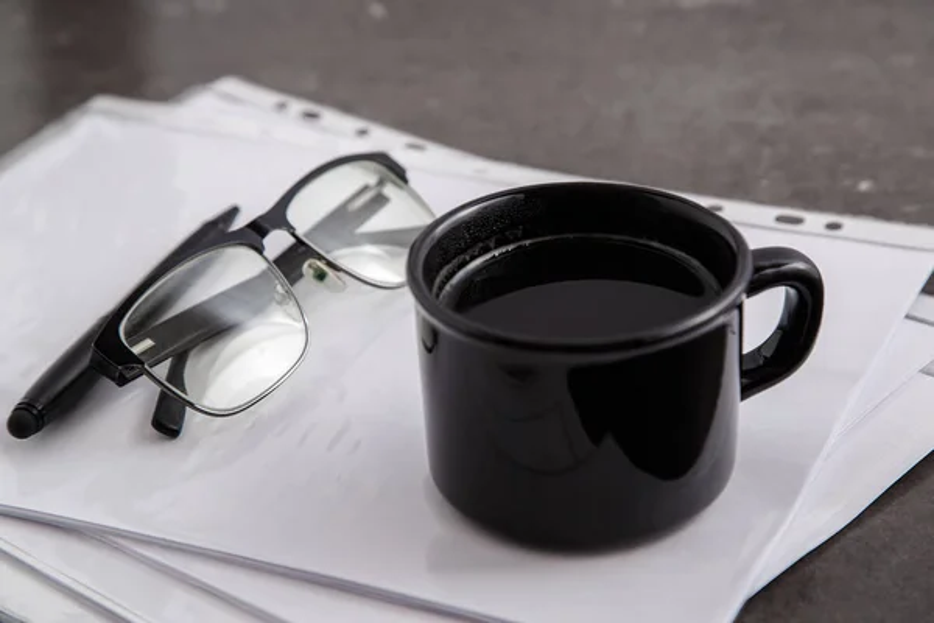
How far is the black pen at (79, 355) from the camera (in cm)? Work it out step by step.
Opposite edges: (11, 435), (239, 208)
Physical size across the view ≈ 9.0 cm
Apparent size = √((239 - 11)² + (435 - 208)²) = 322 px
Focal length ≈ 2780 px
Distance from the camera = focal length · physical size / apparent size = 2780 · 9.0 / 322 = 77.7 cm
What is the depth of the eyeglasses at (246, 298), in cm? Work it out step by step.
Opposite edges: (115, 384), (405, 173)
Physical size across the view ≈ 10.4 cm
Apparent size = √((405 - 115)² + (384 - 173)²) = 359 px
Distance from the camera = focal length · physical size / apparent size = 2780 · 10.4 / 359 = 80.5 cm
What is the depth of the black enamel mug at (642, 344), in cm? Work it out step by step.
Opposite edges: (415, 318), (823, 318)
Physical size across the view ≈ 10.4 cm
Apparent size = 823 - 415 = 408 px
Distance from the camera = focal length · physical size / apparent size = 2780 · 10.4 / 408 = 70.9 cm
